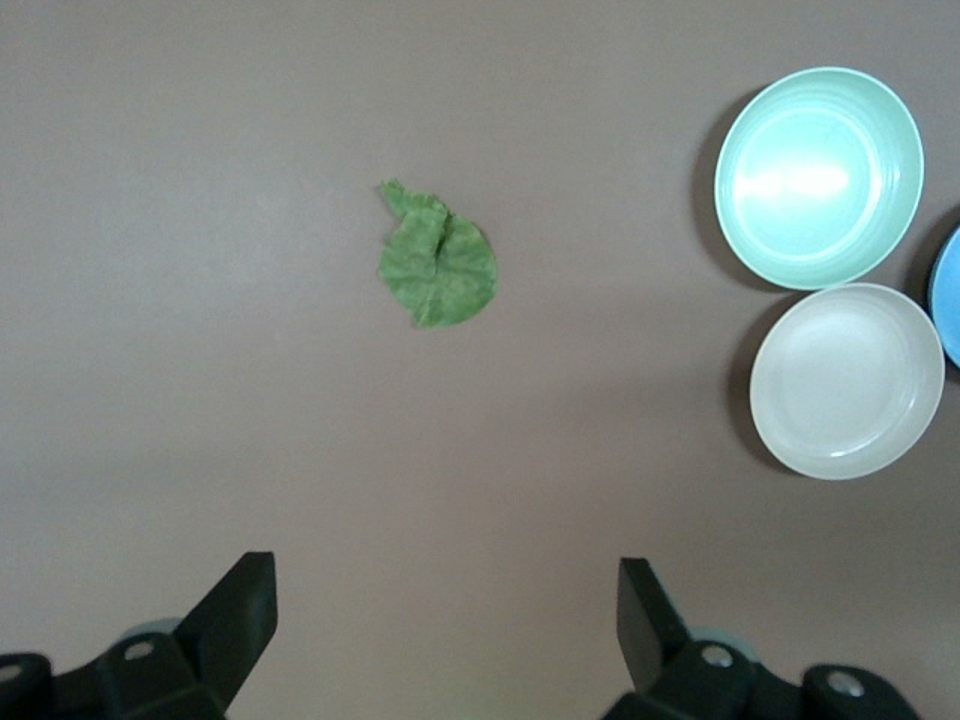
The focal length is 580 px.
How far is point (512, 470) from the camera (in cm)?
59.4
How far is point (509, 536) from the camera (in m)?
0.606
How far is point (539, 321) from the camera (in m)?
0.570
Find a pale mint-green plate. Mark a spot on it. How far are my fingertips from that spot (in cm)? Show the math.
Where the fingertips would meet: pixel (448, 586), depth ≈ 16.4 cm
Pale mint-green plate: pixel (818, 186), depth ≈ 55.3 cm
Ahead = object depth - fingertip depth = 55.3 - 16.4 = 38.9 cm
Right of the fingertips ≈ 33.0 cm
Down from the fingertips ≈ -23.5 cm
Distance = sqrt(ahead^2 + right^2 + down^2) = sqrt(38.9^2 + 33.0^2 + (-23.5)^2) = 56.2 cm
